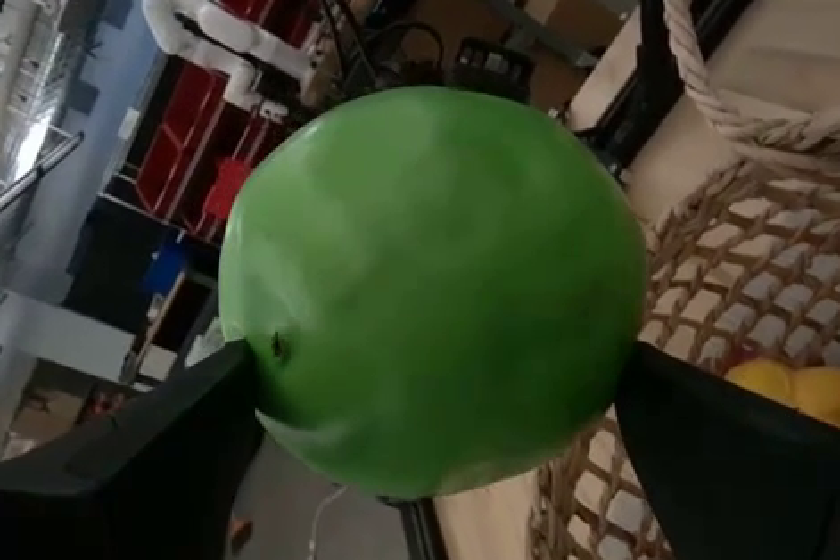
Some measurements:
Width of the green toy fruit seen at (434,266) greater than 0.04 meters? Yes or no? yes
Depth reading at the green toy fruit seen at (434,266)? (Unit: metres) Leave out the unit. 0.085
